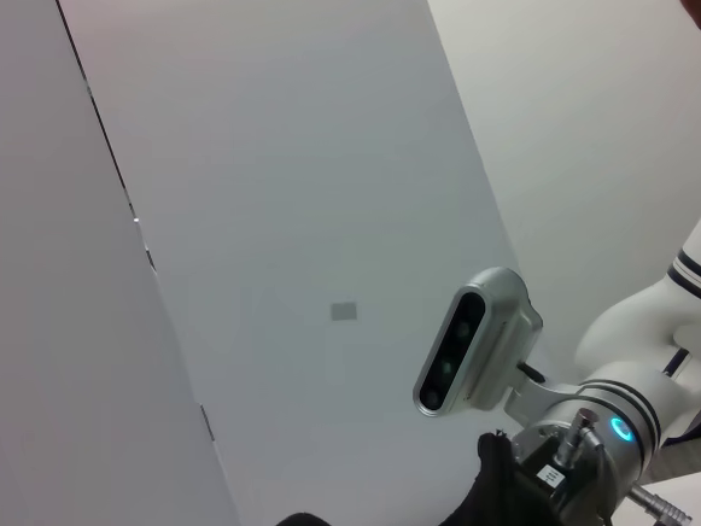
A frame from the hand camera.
Tell me which of pixel (267,407) and pixel (576,51) sits nearer to the lens.
Answer: pixel (267,407)
Which is the more distant of pixel (611,261) and pixel (83,72)?
Answer: pixel (611,261)
Please report the distance between the lens and pixel (597,303). (Unit: centimeters)
Answer: about 164.8cm
Next, the distance between pixel (611,261) and pixel (83,72). (Unit: centimeters)
Answer: about 117.5cm
Along the viewing direction, how far away is pixel (474,167) (centimeters)?
Answer: about 84.9cm
